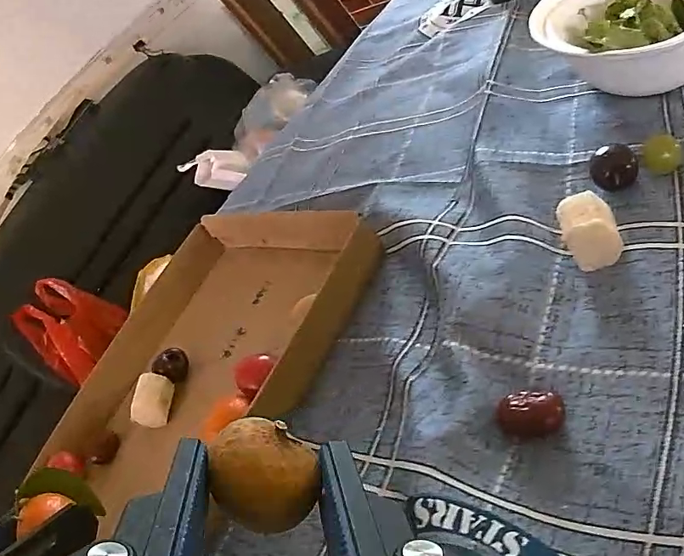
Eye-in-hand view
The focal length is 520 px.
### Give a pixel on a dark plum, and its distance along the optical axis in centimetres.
614,165, 26.4cm

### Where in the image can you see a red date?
528,412

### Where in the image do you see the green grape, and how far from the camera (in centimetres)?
661,152, 24.9cm

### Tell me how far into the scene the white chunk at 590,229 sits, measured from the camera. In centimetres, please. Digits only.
23.7

